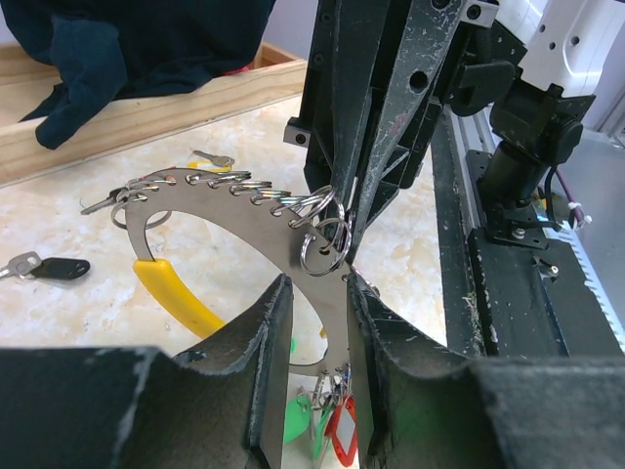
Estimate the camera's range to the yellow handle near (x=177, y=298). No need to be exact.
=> 19 centimetres
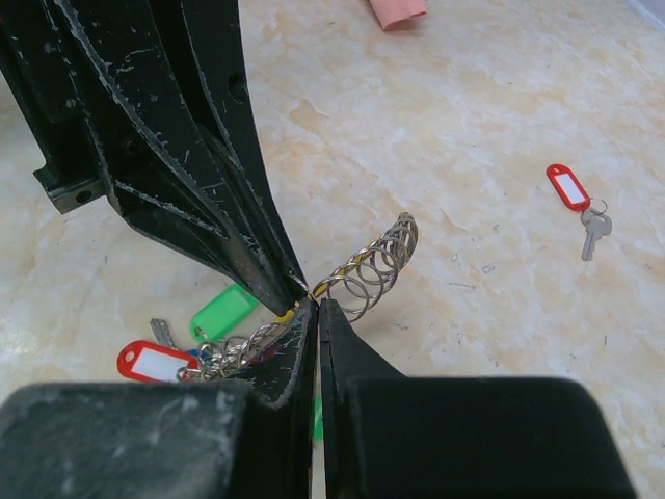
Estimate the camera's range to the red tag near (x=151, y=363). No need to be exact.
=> 23 centimetres
